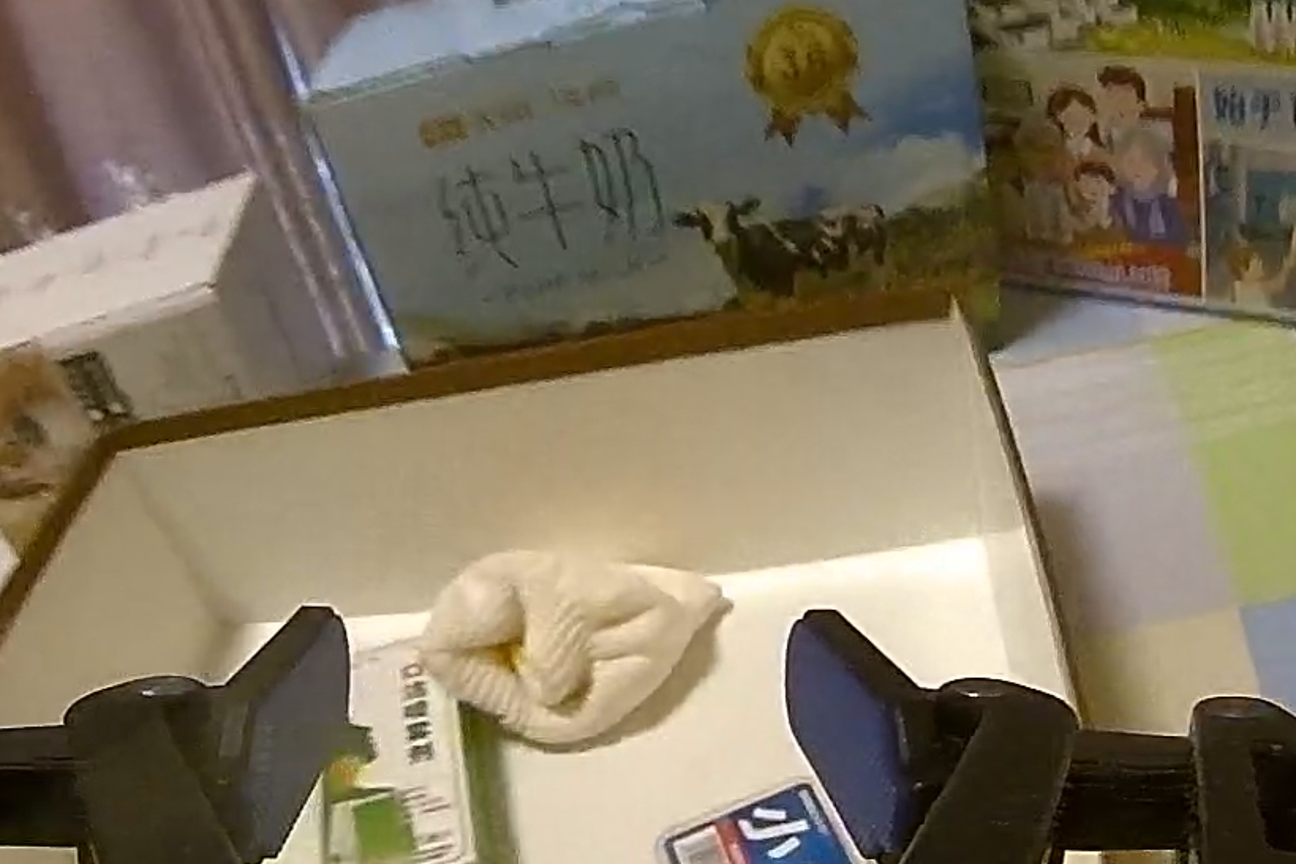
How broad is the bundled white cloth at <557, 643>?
8.9cm.
